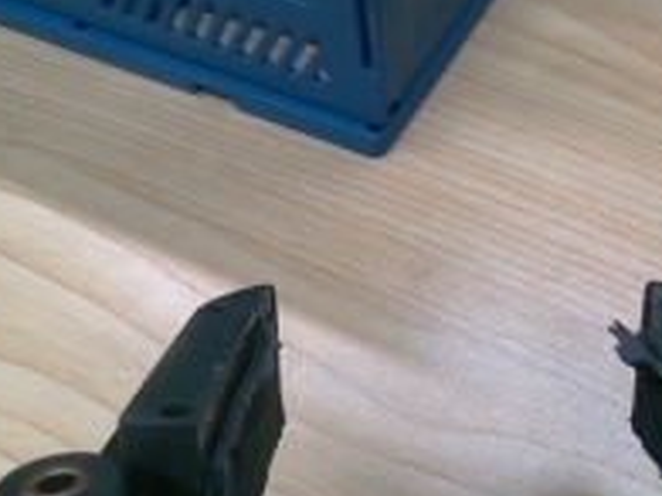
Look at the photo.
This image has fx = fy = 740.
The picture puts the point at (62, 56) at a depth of 19.2cm.
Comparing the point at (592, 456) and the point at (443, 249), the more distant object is the point at (443, 249).
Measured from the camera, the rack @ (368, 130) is 16.0cm away.
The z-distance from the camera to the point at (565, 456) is 12.1cm.
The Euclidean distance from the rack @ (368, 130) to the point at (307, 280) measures 3.6cm.
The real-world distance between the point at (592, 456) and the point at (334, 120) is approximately 8.7cm.
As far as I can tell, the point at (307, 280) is 14.7cm from the camera.
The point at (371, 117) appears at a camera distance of 15.7cm.
